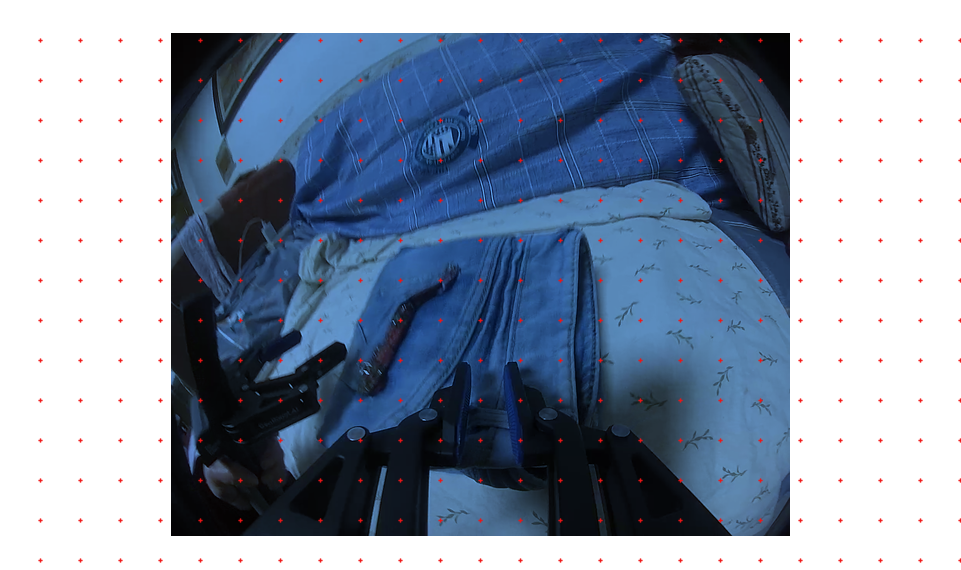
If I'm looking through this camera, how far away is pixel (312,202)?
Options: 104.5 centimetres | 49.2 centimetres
49.2 centimetres
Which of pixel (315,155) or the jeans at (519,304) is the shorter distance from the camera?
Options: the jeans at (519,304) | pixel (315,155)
the jeans at (519,304)
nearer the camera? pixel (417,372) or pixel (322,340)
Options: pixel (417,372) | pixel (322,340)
pixel (417,372)
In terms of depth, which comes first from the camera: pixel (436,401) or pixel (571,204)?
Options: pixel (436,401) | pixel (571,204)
pixel (436,401)
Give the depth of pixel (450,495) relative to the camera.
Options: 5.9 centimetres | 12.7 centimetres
12.7 centimetres
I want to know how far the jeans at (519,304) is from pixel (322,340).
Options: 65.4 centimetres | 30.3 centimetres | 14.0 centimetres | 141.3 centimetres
30.3 centimetres
